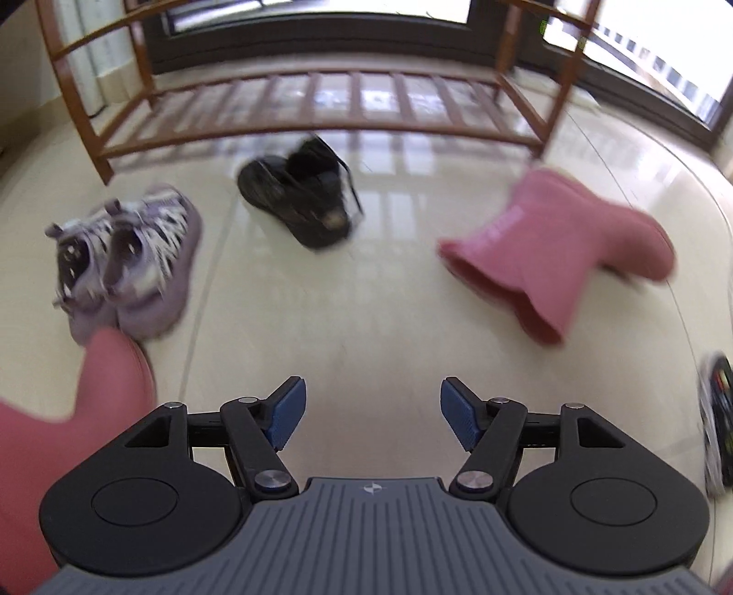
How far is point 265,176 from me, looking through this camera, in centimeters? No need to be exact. 29
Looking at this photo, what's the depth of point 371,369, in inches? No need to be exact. 11
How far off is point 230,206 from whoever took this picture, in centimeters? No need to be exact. 38
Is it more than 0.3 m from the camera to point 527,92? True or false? True
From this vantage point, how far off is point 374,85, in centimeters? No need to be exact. 48
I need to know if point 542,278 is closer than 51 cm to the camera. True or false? True
